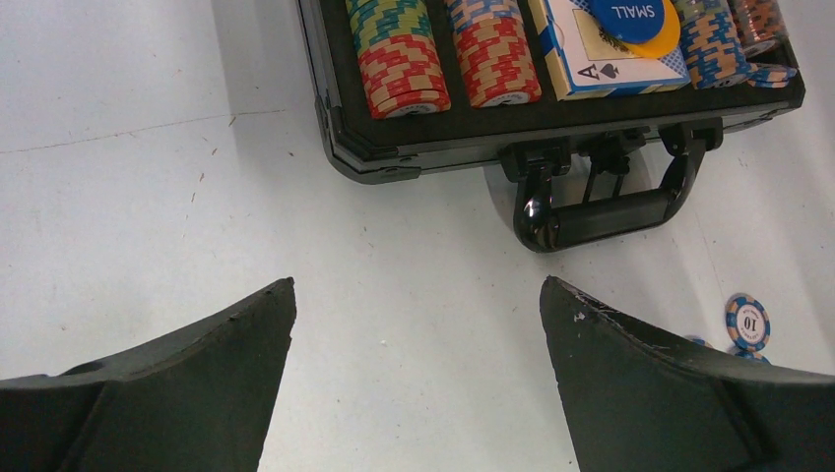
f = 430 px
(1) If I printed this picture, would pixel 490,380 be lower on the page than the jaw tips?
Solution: Yes.
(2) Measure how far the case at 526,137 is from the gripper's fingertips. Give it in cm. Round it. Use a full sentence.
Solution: The gap from the gripper tips to the case at 526,137 is around 11cm.
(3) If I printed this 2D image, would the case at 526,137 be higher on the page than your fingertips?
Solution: Yes.
